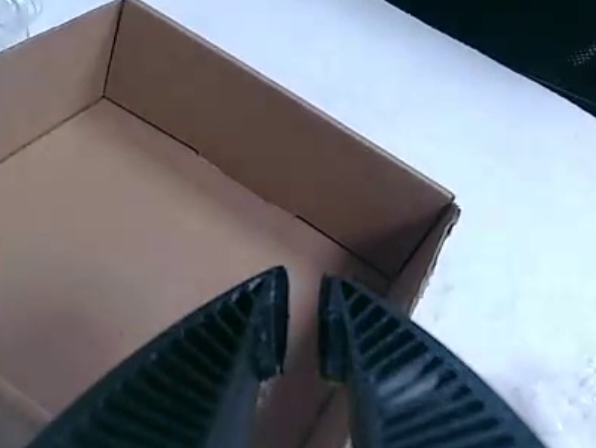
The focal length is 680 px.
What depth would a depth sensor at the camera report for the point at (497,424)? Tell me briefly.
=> Its depth is about 0.093 m.
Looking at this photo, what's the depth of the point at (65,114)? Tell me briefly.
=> Approximately 0.276 m.
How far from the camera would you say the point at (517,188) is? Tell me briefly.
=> Approximately 0.361 m.
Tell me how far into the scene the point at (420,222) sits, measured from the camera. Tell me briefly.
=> The camera is 0.257 m from the point at (420,222).
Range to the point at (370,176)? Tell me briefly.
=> Maybe 0.256 m.
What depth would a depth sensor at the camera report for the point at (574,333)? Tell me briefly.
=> The point at (574,333) sits about 0.303 m away.
